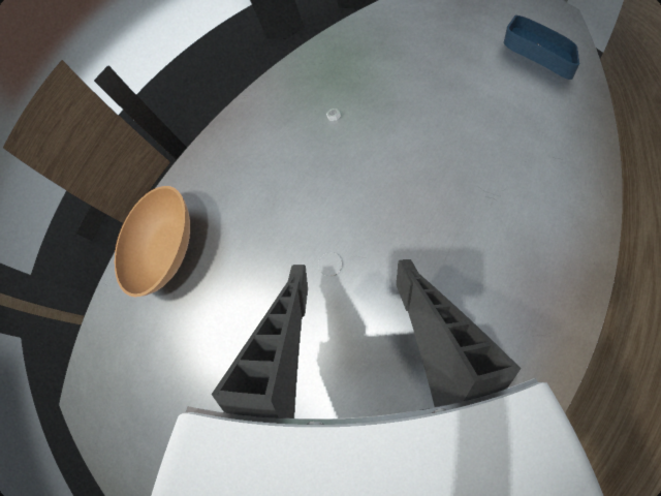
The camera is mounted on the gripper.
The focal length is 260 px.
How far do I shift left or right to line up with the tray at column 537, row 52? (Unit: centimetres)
Right 30.7cm

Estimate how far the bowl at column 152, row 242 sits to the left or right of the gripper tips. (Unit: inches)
Left 8.7in

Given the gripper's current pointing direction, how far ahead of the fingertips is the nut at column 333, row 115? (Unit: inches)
6.0in

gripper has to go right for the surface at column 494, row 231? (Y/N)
Y

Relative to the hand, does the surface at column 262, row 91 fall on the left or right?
Left

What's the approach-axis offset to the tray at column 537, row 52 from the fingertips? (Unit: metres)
0.196m

